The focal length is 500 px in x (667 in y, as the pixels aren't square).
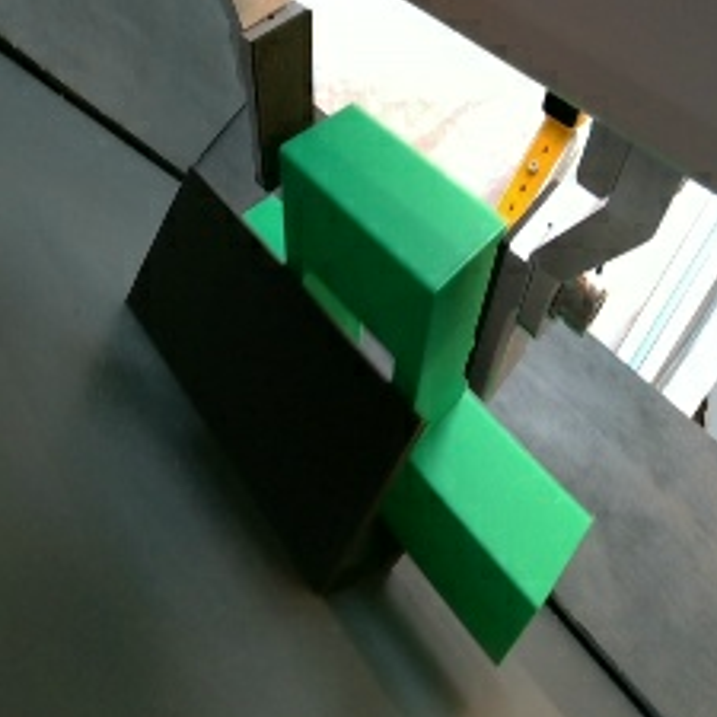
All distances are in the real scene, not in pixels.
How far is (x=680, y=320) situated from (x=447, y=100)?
328mm

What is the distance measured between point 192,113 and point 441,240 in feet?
1.562

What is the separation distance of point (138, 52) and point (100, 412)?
42.4 cm

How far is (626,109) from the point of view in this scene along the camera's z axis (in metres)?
0.064

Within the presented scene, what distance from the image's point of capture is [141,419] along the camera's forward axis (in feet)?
0.472

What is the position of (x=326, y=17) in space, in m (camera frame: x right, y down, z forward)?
(-0.047, -0.376, 0.725)

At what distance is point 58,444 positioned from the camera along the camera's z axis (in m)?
0.111

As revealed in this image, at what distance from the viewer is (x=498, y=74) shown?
0.614 metres

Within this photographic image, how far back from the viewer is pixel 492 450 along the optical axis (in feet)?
0.535

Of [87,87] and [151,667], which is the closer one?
[151,667]

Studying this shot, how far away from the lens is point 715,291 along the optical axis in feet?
1.639

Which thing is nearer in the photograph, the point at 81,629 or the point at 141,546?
the point at 81,629

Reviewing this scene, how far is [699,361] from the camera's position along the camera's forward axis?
0.499m

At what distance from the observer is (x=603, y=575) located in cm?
33.8

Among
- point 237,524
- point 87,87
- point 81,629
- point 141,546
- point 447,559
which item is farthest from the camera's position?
point 87,87

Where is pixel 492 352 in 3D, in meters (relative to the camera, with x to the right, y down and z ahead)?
(0.033, -0.001, 0.123)

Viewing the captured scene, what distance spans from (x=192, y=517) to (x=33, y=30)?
387 millimetres

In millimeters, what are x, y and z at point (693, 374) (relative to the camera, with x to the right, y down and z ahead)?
(332, 12, 500)

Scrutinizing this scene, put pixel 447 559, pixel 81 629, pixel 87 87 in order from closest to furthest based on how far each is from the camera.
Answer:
pixel 81 629
pixel 447 559
pixel 87 87

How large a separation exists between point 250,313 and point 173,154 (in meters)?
0.390

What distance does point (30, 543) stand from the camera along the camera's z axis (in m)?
0.088

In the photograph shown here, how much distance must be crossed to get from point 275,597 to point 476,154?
558 millimetres

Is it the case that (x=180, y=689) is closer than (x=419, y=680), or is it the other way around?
(x=180, y=689)
